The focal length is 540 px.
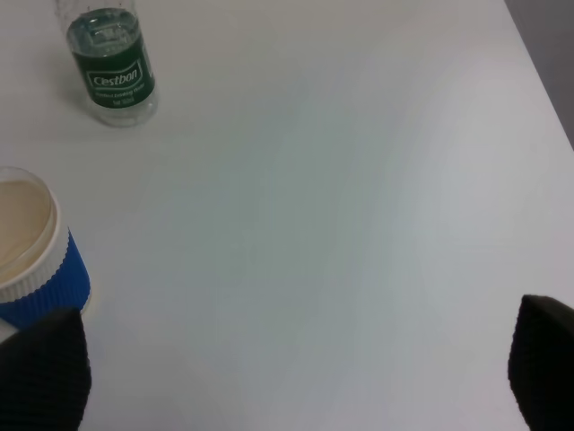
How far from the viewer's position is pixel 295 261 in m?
0.383

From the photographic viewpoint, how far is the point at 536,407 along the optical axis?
0.105 meters

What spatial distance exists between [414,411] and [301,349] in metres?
0.076

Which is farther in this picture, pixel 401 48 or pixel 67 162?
pixel 401 48

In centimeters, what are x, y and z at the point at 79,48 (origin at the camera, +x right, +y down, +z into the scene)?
(-15.4, -12.4, 40.7)

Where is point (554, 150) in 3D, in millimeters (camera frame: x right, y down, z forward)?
(226, -56, 469)

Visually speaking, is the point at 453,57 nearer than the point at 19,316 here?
No

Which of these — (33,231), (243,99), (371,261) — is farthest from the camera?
(243,99)

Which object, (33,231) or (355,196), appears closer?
(33,231)

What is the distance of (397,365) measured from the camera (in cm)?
34.2

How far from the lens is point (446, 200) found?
428mm

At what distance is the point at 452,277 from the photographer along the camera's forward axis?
1.261ft

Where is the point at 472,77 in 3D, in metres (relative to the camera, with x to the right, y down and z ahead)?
(0.174, -0.131, 0.524)

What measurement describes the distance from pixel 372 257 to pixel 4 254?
0.232 meters

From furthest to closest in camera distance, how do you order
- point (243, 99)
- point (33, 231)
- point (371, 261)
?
point (243, 99)
point (371, 261)
point (33, 231)

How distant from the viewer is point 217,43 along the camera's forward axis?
529mm

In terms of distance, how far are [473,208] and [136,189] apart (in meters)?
0.257

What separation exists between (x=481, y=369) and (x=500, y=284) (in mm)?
68

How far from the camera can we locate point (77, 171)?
418 millimetres

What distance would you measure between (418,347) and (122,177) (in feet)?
0.813

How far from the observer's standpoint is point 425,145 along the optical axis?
464 millimetres

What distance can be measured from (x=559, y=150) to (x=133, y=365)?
381 millimetres

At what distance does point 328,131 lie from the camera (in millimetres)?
466
